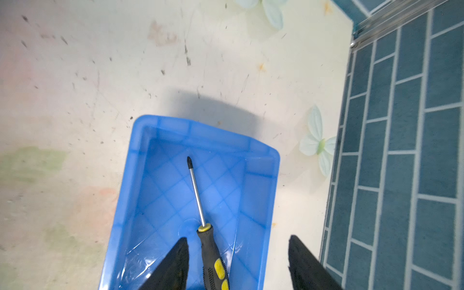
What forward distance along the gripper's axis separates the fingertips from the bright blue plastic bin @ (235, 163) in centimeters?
11.9 cm.
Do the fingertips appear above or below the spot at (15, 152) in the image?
Below.
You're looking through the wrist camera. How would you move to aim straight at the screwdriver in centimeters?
Left by 2.1 cm, then down by 10.4 cm.
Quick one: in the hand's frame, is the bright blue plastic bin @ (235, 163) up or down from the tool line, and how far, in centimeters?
Down by 2.1 cm.
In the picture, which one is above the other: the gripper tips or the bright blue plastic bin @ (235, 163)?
The bright blue plastic bin @ (235, 163).
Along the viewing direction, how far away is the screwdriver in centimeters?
17.5 cm.
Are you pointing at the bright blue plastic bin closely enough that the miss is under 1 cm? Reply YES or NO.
NO.
